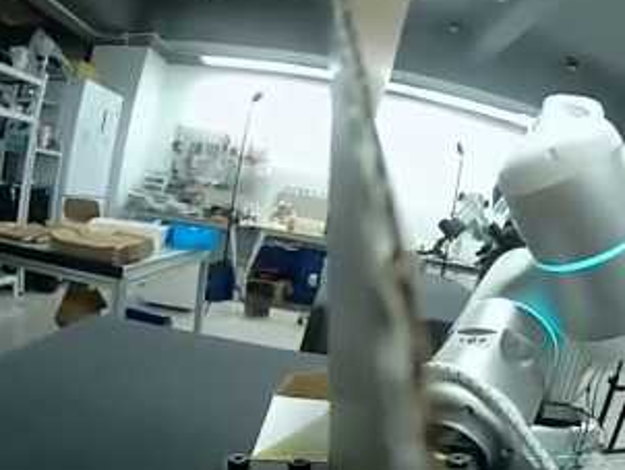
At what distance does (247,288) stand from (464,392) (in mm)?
3748

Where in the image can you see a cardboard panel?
(369, 377)

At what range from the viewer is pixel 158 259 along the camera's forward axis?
1.56 m

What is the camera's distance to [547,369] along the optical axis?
1.008 feet

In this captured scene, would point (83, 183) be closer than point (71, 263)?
No

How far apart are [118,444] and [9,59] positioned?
10.525 ft

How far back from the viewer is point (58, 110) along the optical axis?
3.28 m

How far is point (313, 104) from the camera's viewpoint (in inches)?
191.38

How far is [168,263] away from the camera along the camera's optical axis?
1669 millimetres

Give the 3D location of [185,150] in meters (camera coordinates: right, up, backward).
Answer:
(-1.473, 0.988, -4.833)

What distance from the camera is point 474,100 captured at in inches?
183.86

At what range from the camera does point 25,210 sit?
293.4 centimetres

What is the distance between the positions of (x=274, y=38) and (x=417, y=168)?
2.19 metres

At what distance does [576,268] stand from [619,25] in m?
4.12

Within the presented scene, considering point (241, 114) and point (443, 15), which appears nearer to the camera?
point (443, 15)

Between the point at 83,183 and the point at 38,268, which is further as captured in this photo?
the point at 83,183

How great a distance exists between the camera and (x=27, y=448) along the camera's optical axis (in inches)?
12.27

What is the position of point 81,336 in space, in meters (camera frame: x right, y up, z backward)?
(-0.379, -0.158, -0.626)
